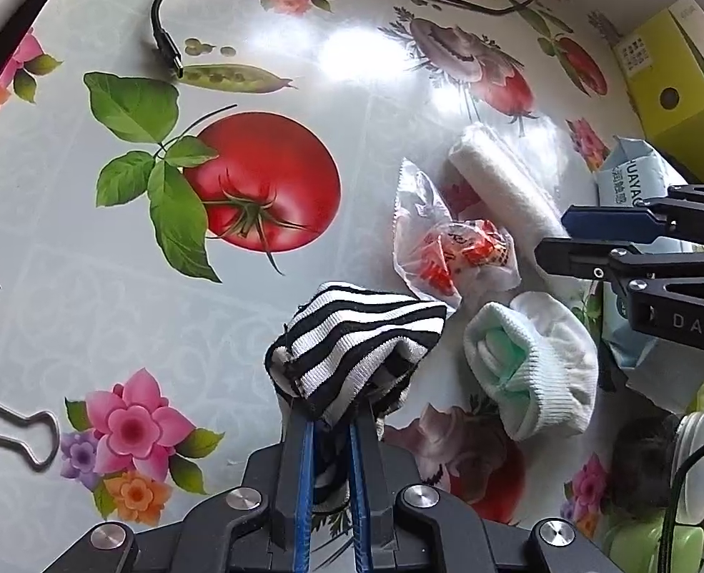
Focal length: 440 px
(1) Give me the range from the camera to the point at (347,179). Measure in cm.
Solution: It's roughly 19.8 cm from the lens.
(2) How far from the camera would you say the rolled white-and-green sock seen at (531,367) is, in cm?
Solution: Close to 16.4 cm.
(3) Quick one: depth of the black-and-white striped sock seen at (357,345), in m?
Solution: It's roughly 0.111 m from the lens.
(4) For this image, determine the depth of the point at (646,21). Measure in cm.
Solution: Estimated at 35.0 cm.
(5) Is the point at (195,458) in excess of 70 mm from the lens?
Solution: Yes.
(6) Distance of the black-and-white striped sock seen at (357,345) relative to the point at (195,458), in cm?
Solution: Approximately 8.2 cm.
